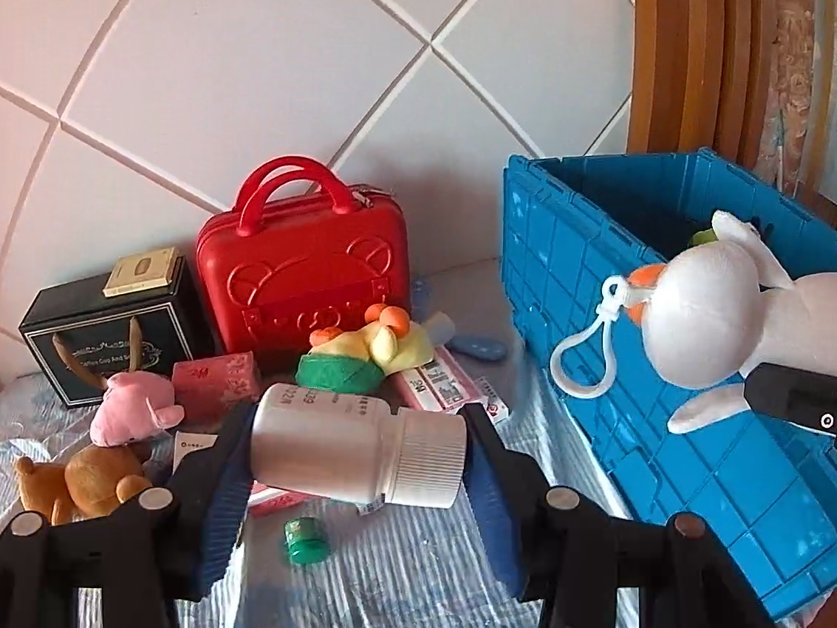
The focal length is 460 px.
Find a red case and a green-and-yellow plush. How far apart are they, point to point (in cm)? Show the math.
Red case: pixel (304, 276), depth: about 59.4 cm
Green-and-yellow plush: pixel (363, 350), depth: about 55.4 cm
Difference across the image: about 12.0 cm
Depth difference = 59.4 - 55.4 = 4.0 cm
Straight-line distance = sqrt(difference across the image^2 + depth difference^2) = sqrt(12.0^2 + 4.0^2) = 12.6 cm
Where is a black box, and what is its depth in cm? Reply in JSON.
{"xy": [112, 328], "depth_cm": 56.9}
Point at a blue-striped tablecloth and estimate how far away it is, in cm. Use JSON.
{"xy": [393, 623], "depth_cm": 36.8}
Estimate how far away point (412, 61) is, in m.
0.65
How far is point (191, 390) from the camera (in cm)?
56.5
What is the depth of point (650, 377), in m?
0.32
